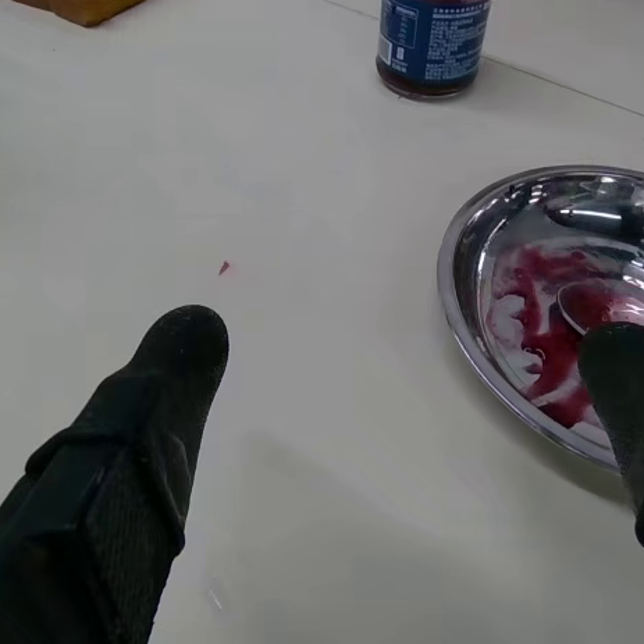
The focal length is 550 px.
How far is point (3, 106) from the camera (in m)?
0.285
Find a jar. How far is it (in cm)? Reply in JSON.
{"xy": [434, 17], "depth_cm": 26.6}
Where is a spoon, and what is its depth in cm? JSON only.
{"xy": [590, 303], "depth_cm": 20.3}
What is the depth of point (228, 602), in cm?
14.0
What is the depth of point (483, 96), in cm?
30.7
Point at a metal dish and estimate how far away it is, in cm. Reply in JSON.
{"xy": [543, 230], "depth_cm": 22.7}
